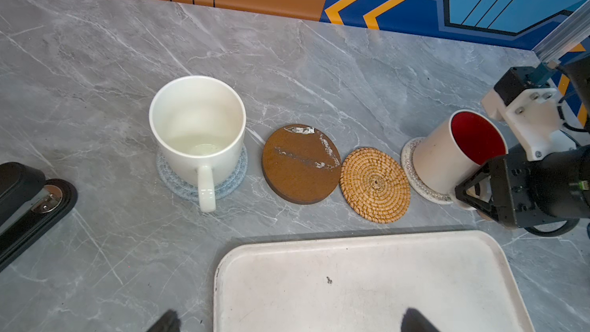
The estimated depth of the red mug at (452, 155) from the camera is 33 cm.
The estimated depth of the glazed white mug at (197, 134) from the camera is 31 cm.
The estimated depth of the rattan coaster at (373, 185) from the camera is 37 cm.
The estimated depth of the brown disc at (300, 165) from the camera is 35 cm.
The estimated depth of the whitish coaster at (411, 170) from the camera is 40 cm.
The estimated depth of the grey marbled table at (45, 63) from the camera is 35 cm.
